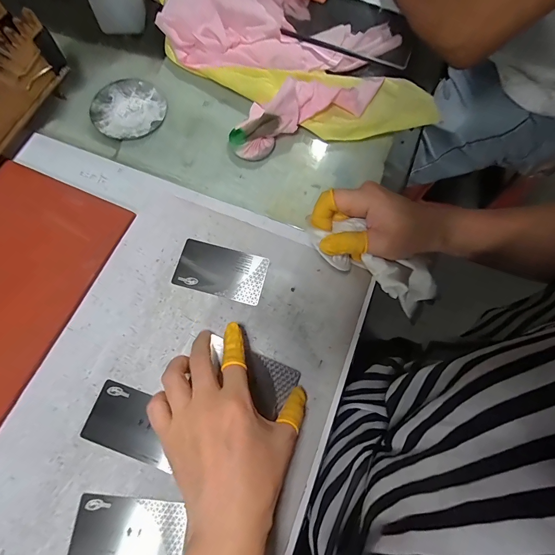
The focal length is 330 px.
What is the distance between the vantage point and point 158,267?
328 mm

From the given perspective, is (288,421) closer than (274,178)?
Yes

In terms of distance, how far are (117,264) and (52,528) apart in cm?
22.4

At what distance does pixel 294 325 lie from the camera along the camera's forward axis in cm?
31.6

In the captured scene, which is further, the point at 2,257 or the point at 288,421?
the point at 2,257

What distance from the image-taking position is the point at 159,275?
1.068 feet

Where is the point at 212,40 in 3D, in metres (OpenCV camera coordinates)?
(-0.078, -0.283, 0.393)

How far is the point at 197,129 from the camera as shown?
0.39 metres

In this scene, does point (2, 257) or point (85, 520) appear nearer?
point (85, 520)

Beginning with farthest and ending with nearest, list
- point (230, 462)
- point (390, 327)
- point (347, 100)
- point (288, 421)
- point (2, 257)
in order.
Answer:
1. point (390, 327)
2. point (347, 100)
3. point (2, 257)
4. point (288, 421)
5. point (230, 462)

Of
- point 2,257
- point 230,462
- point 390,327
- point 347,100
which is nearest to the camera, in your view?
point 230,462

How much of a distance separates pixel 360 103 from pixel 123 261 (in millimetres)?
317

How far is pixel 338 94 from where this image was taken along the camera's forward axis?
0.37 meters

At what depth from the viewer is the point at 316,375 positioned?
30.2cm

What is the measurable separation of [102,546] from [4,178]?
0.35 metres

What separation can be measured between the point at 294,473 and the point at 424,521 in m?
0.13

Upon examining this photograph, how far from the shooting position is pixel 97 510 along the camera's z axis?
0.870 feet

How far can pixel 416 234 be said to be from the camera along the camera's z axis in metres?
0.29

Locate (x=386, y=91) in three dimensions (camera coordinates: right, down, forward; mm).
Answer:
(134, -228, 402)

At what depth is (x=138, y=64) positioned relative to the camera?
407 mm

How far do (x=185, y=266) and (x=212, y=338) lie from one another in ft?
0.27

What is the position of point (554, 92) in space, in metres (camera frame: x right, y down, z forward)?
(0.451, -0.302, 0.535)

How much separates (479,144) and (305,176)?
0.41 m
